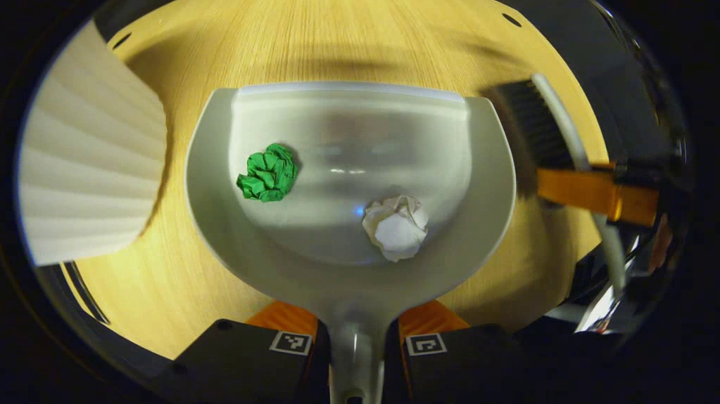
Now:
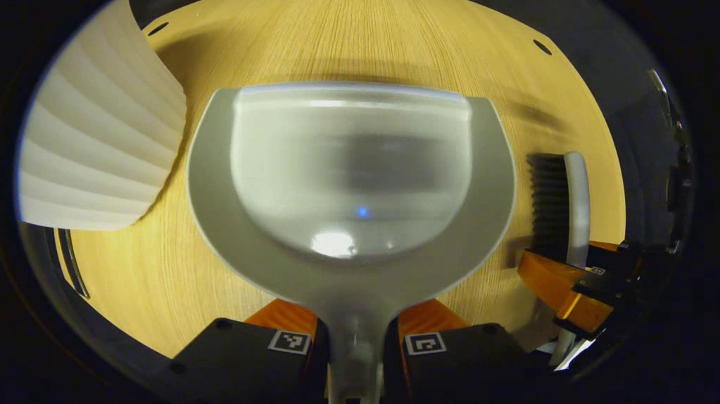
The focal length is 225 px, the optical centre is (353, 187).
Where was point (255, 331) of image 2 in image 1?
on the gripper
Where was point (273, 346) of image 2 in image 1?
on the gripper
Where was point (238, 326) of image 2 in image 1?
on the gripper
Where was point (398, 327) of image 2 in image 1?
on the gripper
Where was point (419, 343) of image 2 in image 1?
on the gripper
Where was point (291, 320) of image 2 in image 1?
on the gripper
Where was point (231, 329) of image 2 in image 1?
on the gripper
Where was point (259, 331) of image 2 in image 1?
on the gripper
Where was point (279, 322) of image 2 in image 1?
on the gripper
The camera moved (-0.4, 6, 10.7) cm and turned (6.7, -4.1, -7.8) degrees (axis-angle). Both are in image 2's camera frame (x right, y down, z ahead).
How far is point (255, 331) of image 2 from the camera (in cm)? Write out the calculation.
Match in image 1: it moves with the camera, so can't triangulate
Depth ≈ 6.6 cm
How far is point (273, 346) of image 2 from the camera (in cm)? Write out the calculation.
Match in image 1: it moves with the camera, so can't triangulate
Depth ≈ 5.9 cm
